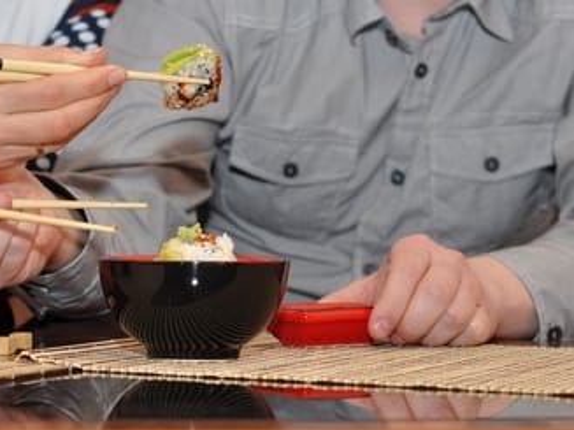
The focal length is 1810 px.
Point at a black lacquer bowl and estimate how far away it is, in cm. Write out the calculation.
Location: (193, 302)
Edge pixels: (107, 302), (281, 301)
Span in the image = √((281 - 107)² + (302 - 301)²) = 174 px
Real span ≈ 10.0 cm
Depth = focal length × real span / span in the image = 1810 × 10.0 / 174 = 104.0 cm
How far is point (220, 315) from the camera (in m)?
1.036
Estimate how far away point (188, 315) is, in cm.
103.8
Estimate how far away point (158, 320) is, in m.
1.043
